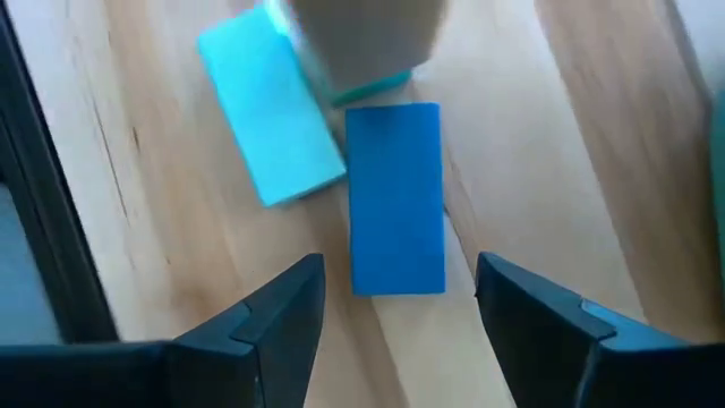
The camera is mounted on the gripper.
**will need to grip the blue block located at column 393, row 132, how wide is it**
2.9 cm.

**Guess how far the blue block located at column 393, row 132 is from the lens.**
11.4 cm.

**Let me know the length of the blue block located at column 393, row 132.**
5.8 cm.

